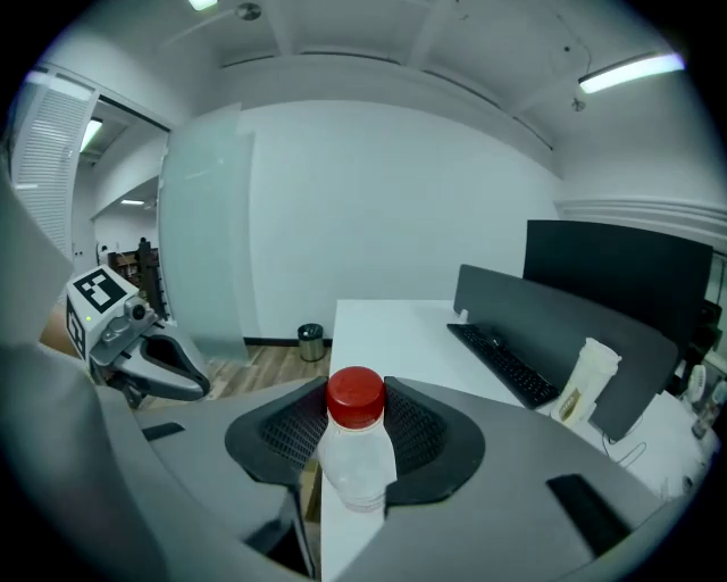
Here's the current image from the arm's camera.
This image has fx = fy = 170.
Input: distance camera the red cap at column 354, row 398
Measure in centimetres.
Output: 9.2 centimetres
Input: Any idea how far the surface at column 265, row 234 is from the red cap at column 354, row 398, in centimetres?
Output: 167.0 centimetres
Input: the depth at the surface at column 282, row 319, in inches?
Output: 63.8 inches
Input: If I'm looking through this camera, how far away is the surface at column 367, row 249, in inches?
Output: 59.1 inches
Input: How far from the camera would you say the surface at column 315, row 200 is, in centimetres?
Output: 135.1 centimetres
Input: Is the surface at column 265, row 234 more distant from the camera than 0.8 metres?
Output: yes
